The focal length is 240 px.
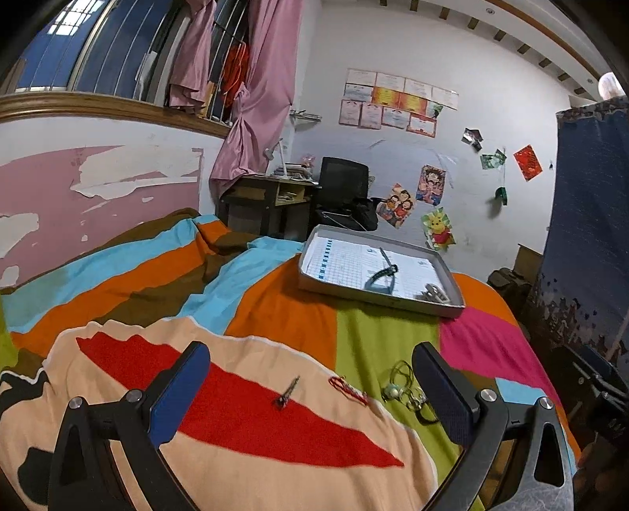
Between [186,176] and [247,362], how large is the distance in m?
1.051

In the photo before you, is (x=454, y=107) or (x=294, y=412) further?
(x=454, y=107)

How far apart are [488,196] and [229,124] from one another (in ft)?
7.696

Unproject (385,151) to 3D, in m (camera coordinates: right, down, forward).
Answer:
(0.672, -1.003, 2.108)

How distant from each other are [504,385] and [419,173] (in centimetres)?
214.0

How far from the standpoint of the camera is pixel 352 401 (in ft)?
0.942

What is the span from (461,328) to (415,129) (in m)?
2.179

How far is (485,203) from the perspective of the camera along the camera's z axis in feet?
6.409

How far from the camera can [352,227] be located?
1.776m

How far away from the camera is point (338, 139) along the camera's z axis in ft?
7.173

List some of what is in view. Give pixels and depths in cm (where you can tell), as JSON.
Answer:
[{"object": "pale round charm", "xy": [393, 392], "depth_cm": 29.7}, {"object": "dark teal strap-like band", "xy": [380, 274]}, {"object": "shallow grey cardboard tray", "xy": [378, 294], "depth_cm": 42.2}, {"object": "small red clip-like trinket", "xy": [349, 388], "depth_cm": 30.6}, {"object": "multicoloured striped bedspread", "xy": [276, 307], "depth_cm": 43.2}]

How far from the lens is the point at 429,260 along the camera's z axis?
0.625 m

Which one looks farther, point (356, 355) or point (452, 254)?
point (452, 254)

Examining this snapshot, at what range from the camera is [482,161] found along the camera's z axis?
1861 millimetres

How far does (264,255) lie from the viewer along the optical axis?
0.662m

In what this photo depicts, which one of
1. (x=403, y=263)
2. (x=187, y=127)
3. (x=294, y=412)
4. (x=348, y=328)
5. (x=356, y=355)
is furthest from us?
(x=187, y=127)

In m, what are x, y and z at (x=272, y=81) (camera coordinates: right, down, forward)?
(-0.286, -1.234, 1.378)

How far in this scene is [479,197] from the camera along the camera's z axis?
6.424ft
